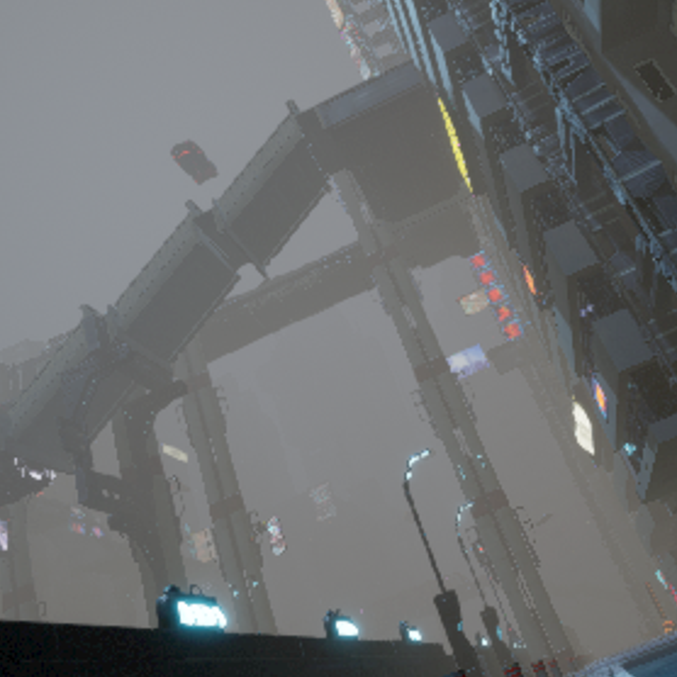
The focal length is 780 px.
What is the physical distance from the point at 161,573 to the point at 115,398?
30.5 feet

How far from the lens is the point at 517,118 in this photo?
22.3 m

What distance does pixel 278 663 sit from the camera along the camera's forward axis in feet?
34.4

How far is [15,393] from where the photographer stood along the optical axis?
60.4m

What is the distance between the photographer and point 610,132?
15.9 meters

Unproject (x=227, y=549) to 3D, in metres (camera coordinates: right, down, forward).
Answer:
(-6.85, 12.94, 49.32)

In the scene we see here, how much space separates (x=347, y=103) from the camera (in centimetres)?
3747

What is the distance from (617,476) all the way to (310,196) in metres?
25.8

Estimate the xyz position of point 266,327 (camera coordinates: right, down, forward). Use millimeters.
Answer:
(-5478, -1025, 60016)

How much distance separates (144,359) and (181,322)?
2630mm

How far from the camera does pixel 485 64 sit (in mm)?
23277

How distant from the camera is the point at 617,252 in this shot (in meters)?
19.7

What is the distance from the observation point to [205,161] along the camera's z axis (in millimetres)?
52613

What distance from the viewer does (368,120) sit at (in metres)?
37.8

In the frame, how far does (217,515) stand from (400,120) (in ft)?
88.9

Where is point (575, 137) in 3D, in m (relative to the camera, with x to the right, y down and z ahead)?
(5.63, -4.80, 18.11)

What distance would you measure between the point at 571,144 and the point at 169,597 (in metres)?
14.5
